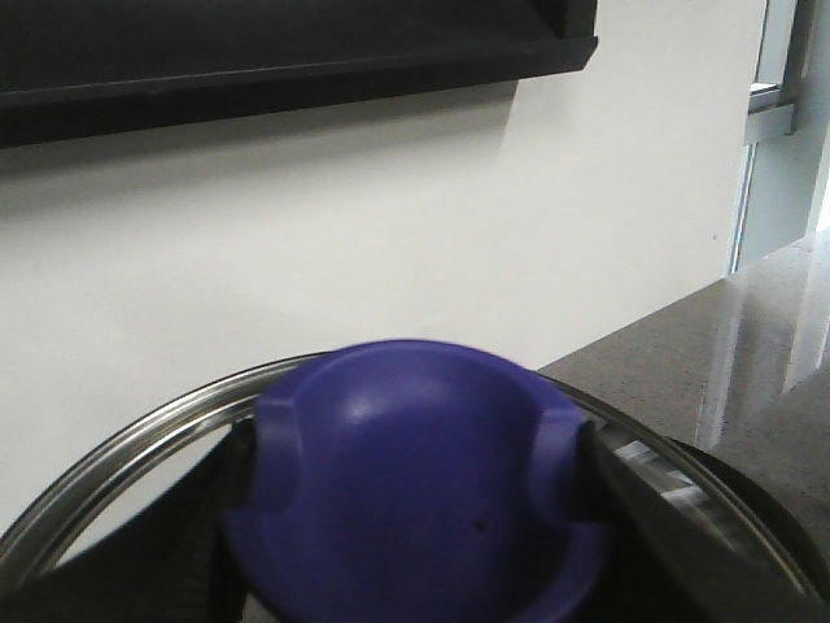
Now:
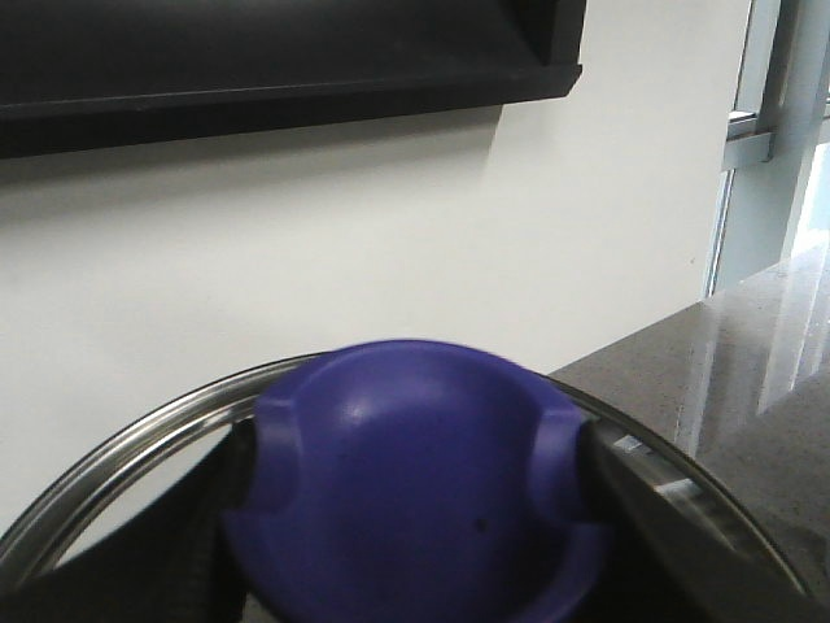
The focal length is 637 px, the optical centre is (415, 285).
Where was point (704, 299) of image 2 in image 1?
[727, 275]
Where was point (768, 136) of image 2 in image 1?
[791, 108]
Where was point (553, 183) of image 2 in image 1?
[570, 160]
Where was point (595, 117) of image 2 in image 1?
[613, 91]
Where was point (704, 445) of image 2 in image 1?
[729, 422]
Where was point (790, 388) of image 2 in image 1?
[817, 364]
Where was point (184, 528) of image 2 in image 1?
on the gripper
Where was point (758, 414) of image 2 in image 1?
[784, 391]
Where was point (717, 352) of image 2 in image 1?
[742, 329]
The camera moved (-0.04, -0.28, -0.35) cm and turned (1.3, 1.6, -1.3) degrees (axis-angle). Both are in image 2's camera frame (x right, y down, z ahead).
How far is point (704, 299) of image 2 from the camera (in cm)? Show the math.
Same point in image 1: (727, 275)
Lens distortion: small
Corrected for the turn = (727, 275) rotated by (-1.3, -1.6, 1.3) degrees = (705, 296)
Disparity in y = 296 - 299 = -3 px, too small to triangulate
Estimated depth ≈ 83.2 cm
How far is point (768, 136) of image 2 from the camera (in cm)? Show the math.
Same point in image 1: (791, 108)
Lens distortion: small
Corrected for the turn = (791, 108) rotated by (-1.3, -1.6, 1.3) degrees = (769, 134)
Disparity in y = 134 - 136 = -2 px, too small to triangulate
Estimated depth ≈ 146.6 cm
